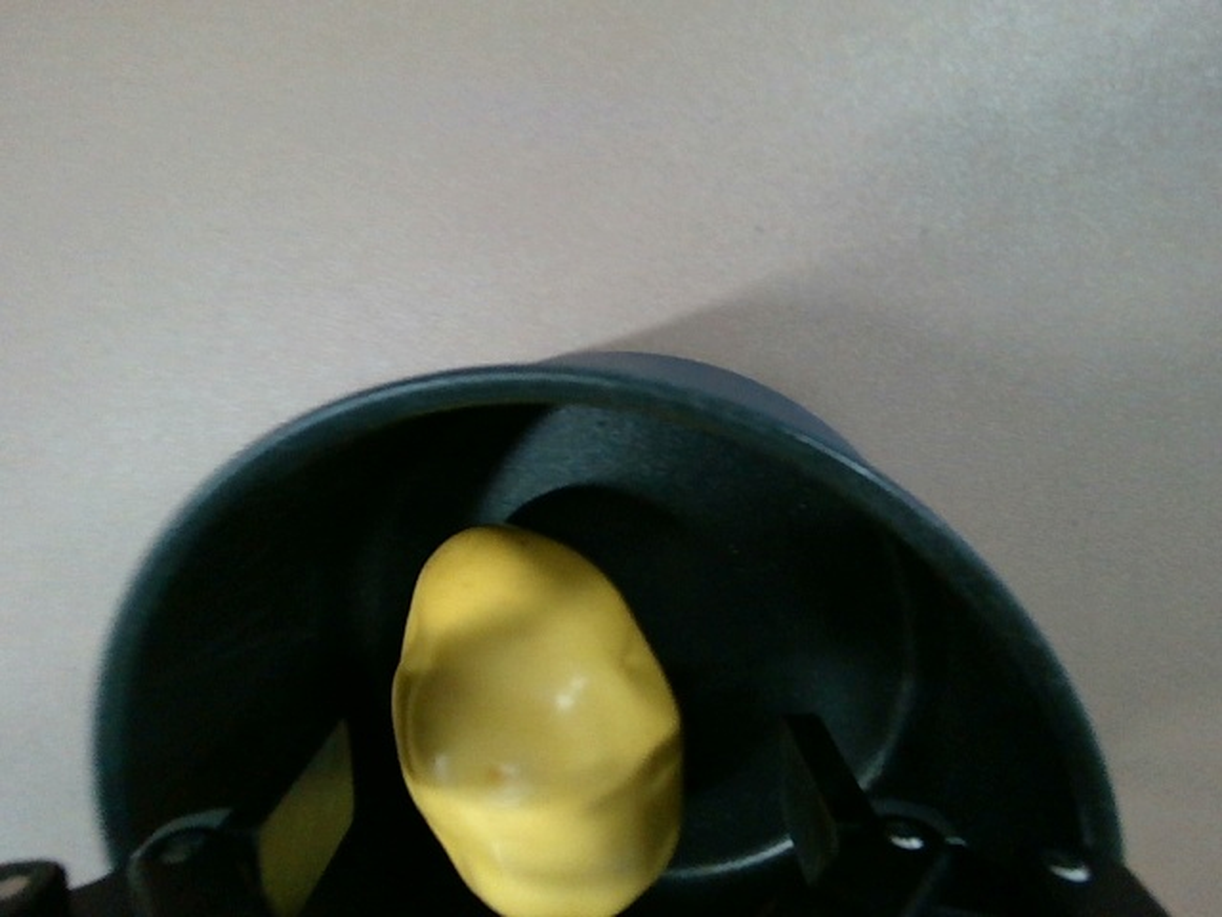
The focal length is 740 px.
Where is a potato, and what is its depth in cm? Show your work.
Pixel: (537, 719)
Endpoints: (392, 721), (680, 721)
Apparent span = 680 - 392 = 288 px
Actual span: about 6.2 cm
Distance from the camera = focal length * actual span / apparent span = 740 * 6.2 / 288 = 15.9 cm
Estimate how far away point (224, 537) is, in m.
0.137
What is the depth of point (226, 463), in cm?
21.1
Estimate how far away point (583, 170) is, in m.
0.178
